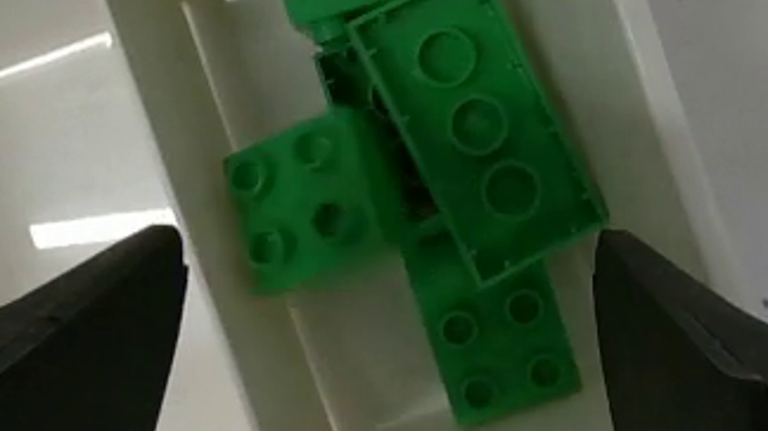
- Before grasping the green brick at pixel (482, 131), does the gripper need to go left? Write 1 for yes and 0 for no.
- 0
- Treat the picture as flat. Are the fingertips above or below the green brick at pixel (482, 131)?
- The fingertips appear below the green brick at pixel (482, 131) in the picture.
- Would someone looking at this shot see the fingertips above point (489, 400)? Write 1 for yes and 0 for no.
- 1.
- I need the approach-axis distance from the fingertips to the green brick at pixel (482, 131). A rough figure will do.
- Around 5 cm to go.
